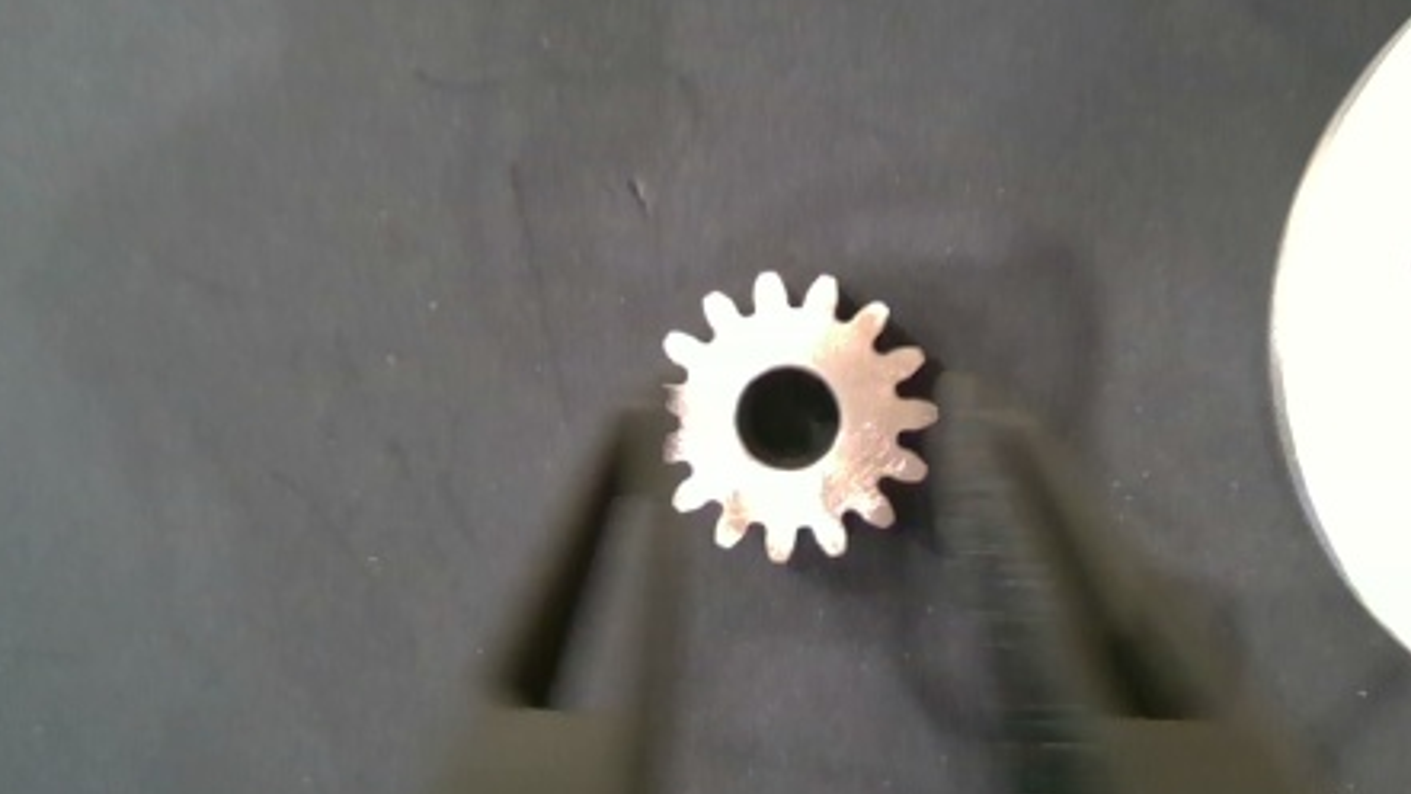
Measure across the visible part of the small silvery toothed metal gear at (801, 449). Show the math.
Physical size ≈ 3.3 cm
Edge pixels: (801, 302), (801, 533)
Size in pixels = 533 - 302 = 231 px
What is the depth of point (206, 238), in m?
0.180
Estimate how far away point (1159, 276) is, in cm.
16.5
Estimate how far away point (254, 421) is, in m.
0.183
